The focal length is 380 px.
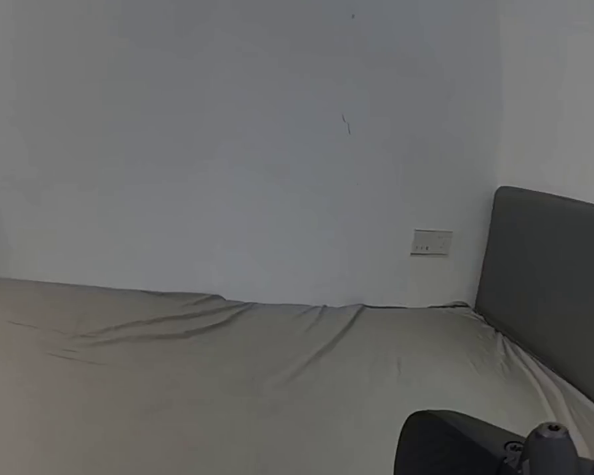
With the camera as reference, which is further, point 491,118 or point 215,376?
point 491,118

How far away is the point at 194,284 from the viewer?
132.4 centimetres

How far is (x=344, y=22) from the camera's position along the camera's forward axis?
1.22 metres

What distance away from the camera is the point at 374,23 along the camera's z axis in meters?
1.24

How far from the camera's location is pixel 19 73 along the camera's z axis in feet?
3.34

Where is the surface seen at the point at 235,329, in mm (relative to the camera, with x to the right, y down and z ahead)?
(-182, 283, 1136)

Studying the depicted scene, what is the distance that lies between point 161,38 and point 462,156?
1.18m

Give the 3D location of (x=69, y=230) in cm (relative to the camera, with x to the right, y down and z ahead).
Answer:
(-81.0, -2.5, 119.0)

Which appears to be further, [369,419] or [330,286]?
[330,286]

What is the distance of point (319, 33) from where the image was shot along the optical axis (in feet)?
3.96

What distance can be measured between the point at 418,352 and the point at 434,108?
0.85 metres

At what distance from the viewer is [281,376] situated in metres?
0.92

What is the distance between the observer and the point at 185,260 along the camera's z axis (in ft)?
4.25

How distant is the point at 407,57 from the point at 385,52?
0.284 feet

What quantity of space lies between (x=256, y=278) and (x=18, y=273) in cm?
93.9

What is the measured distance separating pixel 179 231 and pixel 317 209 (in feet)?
1.60

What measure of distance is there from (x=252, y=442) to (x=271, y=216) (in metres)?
0.80

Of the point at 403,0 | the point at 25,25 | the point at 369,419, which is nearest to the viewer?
the point at 369,419

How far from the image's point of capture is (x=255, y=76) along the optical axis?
1200mm

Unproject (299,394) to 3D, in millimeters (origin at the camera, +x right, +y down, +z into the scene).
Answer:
(21, 366, 857)

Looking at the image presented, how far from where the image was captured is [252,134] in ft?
4.07

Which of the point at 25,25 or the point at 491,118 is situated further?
the point at 491,118

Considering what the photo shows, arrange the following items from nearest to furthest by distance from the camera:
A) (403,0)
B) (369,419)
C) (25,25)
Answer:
(369,419) < (25,25) < (403,0)
